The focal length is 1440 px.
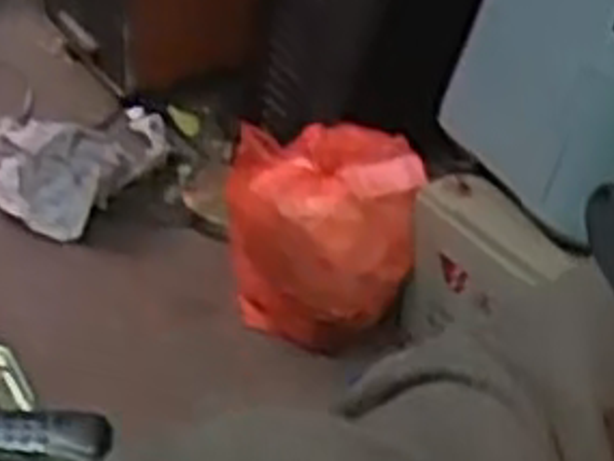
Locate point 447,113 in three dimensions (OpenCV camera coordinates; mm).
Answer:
(159, -133, 1629)

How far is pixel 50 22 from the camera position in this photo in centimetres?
239.5

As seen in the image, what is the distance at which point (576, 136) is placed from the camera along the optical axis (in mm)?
1548

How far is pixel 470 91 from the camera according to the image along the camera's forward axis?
1557mm

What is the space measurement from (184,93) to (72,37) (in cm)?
22.7

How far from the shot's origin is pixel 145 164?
6.688ft

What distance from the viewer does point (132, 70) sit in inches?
87.26

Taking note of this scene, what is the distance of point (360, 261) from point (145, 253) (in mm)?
314

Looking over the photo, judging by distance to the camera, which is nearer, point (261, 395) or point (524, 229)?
point (524, 229)

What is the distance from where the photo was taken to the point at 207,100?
2.286 metres

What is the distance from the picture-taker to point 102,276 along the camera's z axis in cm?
179.7

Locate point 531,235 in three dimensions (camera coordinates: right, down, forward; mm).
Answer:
(255, 6, 1636)

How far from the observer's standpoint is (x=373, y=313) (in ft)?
5.892

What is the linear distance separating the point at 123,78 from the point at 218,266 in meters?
0.505

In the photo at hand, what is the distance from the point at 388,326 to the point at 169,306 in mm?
273

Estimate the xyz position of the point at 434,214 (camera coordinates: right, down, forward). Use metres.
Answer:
(0.152, -0.019, 1.717)

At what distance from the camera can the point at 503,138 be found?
1577mm

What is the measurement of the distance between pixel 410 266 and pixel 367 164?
0.473ft

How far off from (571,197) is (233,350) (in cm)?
47.7
